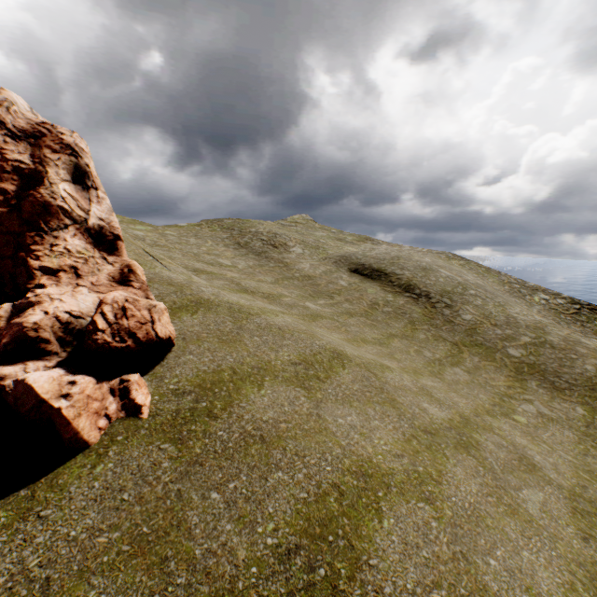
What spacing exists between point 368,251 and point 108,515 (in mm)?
29578

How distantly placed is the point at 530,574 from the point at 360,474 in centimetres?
293

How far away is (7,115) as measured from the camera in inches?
311

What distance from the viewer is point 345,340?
14.8 m

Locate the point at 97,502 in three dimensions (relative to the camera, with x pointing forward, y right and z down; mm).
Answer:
(4020, -2707, 2745)

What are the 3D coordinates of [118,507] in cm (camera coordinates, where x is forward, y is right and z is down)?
(402, -242, 282)

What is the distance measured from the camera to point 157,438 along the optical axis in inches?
193

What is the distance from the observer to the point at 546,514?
666 centimetres

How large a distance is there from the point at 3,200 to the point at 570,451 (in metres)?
19.1

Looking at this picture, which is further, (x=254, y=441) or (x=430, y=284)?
(x=430, y=284)

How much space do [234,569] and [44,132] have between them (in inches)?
441

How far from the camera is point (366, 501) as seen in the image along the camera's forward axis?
478cm

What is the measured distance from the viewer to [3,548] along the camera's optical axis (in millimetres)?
3465

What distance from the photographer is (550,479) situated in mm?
8328

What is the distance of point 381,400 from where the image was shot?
788cm

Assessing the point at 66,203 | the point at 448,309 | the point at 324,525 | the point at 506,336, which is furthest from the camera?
the point at 448,309

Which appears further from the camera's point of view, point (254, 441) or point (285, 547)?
point (254, 441)

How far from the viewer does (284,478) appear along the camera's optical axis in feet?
15.6

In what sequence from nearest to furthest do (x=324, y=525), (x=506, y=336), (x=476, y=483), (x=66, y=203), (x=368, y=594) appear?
(x=368, y=594), (x=324, y=525), (x=476, y=483), (x=66, y=203), (x=506, y=336)

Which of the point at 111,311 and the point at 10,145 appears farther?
the point at 10,145

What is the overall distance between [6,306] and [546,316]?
40.1 metres

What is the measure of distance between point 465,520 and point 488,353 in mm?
14893

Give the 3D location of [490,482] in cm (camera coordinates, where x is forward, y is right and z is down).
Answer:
(671, 431, 414)
